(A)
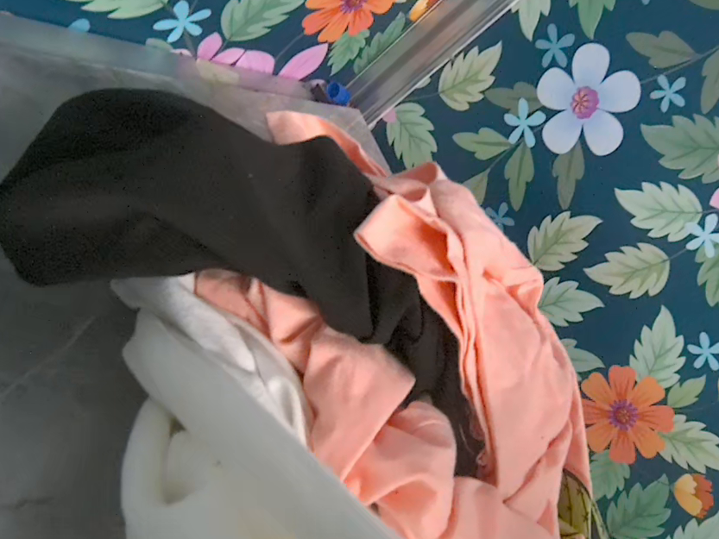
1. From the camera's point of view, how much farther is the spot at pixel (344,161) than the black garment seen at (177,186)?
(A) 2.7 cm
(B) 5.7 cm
B
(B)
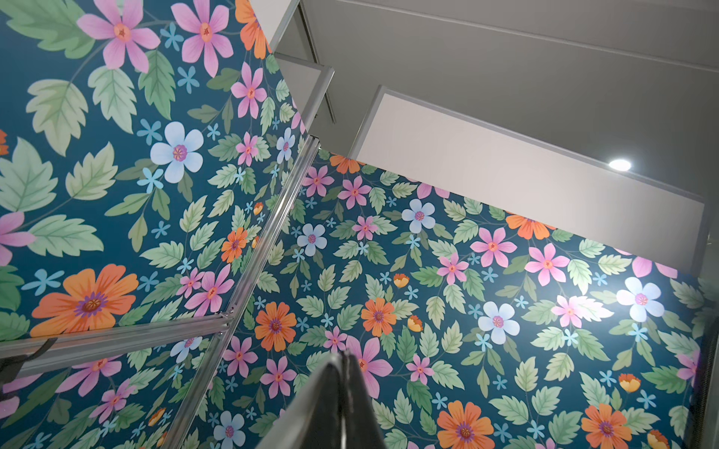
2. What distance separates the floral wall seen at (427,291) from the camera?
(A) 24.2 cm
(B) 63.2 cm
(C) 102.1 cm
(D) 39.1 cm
B
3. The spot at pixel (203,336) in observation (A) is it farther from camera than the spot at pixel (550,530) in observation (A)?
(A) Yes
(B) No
B
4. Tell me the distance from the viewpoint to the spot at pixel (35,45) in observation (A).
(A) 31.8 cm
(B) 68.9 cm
A
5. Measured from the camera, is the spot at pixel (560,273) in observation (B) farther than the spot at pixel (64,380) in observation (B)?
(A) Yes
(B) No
A
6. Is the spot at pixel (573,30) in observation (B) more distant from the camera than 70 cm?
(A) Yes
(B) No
A
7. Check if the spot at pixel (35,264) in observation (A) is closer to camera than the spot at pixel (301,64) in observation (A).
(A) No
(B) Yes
B
